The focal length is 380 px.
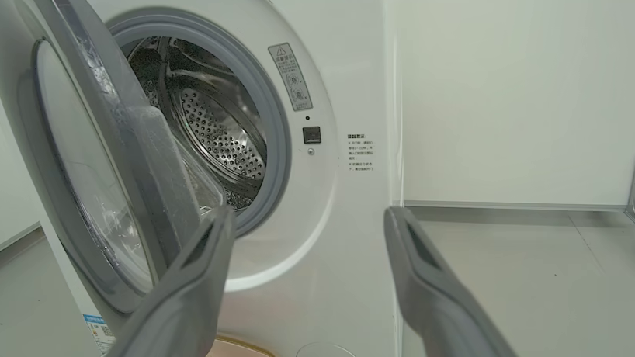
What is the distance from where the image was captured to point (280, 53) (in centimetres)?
45.9

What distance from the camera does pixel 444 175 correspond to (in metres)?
1.108

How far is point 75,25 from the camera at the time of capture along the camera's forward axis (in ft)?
0.759

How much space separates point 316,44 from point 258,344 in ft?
1.592

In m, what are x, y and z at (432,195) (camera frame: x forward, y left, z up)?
(1.144, -0.334, -0.050)

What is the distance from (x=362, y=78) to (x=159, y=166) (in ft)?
0.863

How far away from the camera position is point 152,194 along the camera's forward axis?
0.241 metres

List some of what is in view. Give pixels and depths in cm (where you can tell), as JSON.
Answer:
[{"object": "washing machine", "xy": [341, 229], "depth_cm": 51.3}, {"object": "steel drum", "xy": [210, 129]}]

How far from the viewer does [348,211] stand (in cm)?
50.2

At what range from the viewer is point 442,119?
1.044m

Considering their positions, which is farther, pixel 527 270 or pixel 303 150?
pixel 527 270

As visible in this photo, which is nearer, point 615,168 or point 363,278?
point 363,278

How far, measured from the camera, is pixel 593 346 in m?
0.709

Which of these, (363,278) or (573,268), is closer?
(363,278)

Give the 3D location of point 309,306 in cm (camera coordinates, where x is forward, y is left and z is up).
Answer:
(57.6, 1.4, -19.8)

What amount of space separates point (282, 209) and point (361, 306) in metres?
0.188

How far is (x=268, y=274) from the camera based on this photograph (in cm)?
57.3

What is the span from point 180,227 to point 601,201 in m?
1.171
